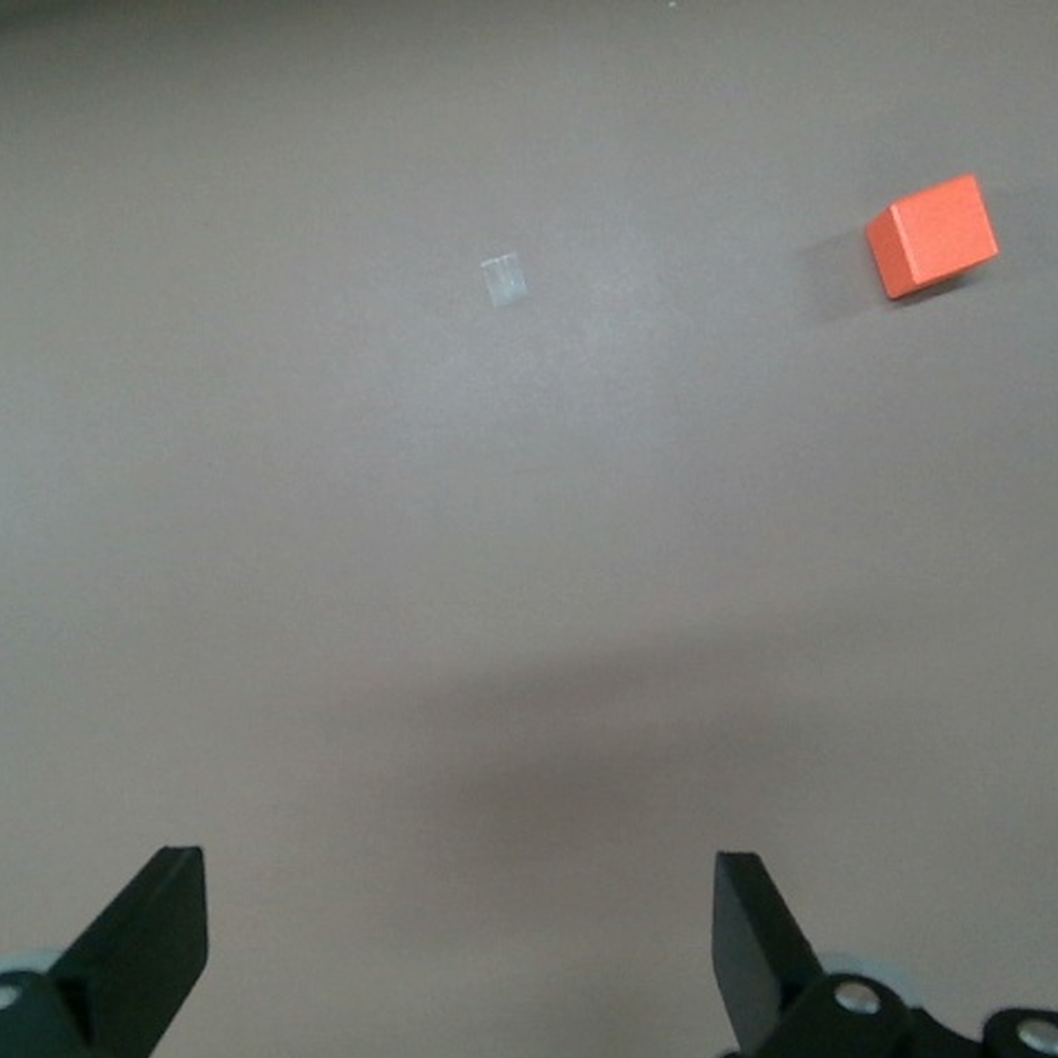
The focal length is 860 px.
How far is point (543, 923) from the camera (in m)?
0.60
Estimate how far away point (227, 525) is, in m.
0.59
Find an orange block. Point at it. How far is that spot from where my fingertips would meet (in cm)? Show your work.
Where the fingertips would meet: at (464, 869), depth ≈ 16.4 cm
Orange block: at (932, 236), depth ≈ 49.4 cm
Ahead = object depth - fingertip depth = 49.4 - 16.4 = 33.0 cm
Right of the fingertips ≈ 25.0 cm
Down from the fingertips ≈ -24.0 cm
Total distance = sqrt(ahead^2 + right^2 + down^2) = sqrt(33.0^2 + 25.0^2 + (-24.0)^2) = 47.9 cm
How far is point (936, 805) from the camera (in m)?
0.57
